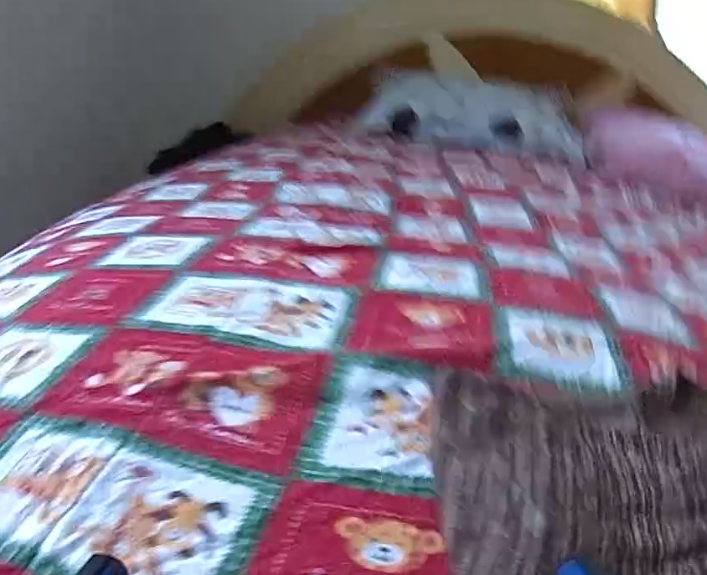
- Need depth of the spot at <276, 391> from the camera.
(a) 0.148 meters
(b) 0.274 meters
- b
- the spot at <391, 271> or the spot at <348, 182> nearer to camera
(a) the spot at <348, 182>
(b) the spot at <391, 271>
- b
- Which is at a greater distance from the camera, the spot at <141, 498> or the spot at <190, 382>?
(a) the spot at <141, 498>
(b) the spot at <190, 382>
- b
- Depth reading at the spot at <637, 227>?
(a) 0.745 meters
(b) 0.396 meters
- a
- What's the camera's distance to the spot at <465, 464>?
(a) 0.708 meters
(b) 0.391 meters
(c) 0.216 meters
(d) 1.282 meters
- c
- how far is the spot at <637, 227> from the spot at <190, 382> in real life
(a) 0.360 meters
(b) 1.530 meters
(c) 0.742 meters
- c
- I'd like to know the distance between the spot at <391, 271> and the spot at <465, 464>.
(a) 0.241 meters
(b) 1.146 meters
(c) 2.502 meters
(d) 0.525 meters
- a
